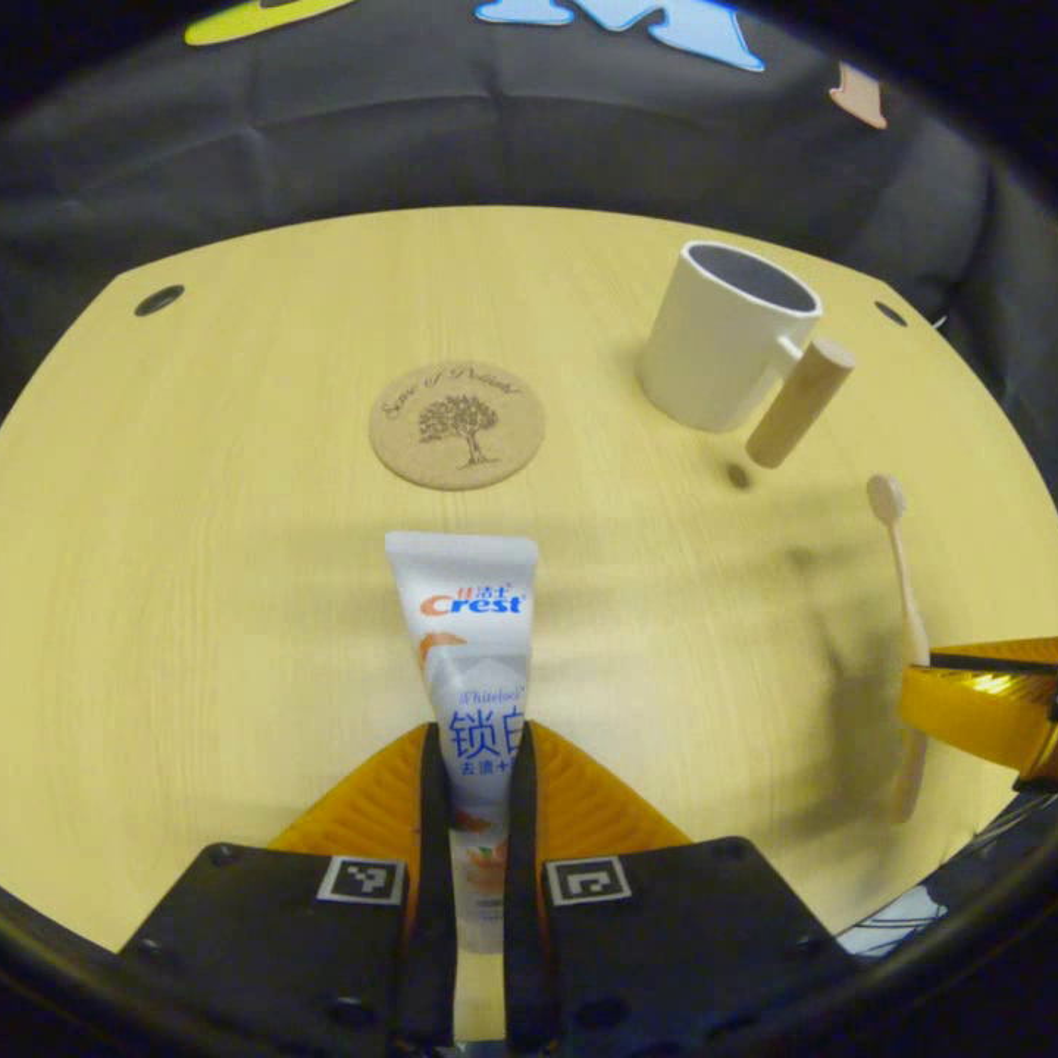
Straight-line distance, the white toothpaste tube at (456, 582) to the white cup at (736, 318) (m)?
0.195

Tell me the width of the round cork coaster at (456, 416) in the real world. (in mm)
93

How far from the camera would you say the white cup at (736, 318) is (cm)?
17.9

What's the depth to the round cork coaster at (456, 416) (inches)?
9.6

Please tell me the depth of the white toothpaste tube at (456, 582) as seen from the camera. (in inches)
5.1

